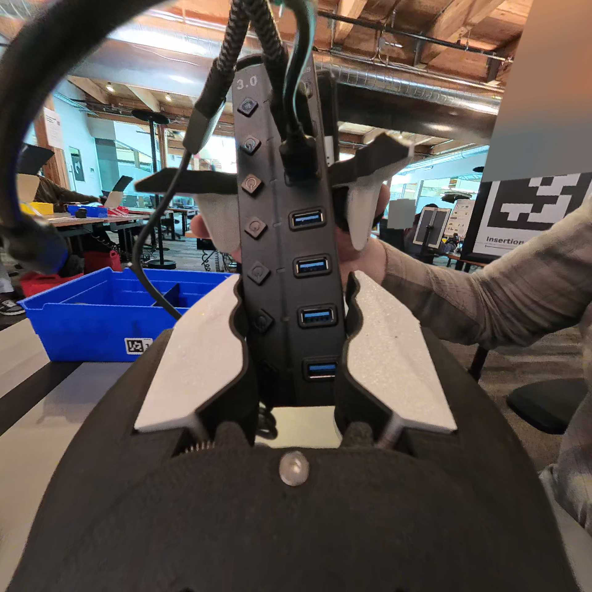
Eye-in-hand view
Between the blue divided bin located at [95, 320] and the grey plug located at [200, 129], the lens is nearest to the grey plug.
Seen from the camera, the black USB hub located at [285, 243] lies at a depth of 11.0cm.
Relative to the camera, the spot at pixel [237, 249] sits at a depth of 20.4cm.
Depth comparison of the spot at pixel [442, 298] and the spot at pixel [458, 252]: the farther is the spot at pixel [458, 252].
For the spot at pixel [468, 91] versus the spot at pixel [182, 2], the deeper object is the spot at pixel [468, 91].
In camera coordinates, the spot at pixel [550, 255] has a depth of 30.7cm.
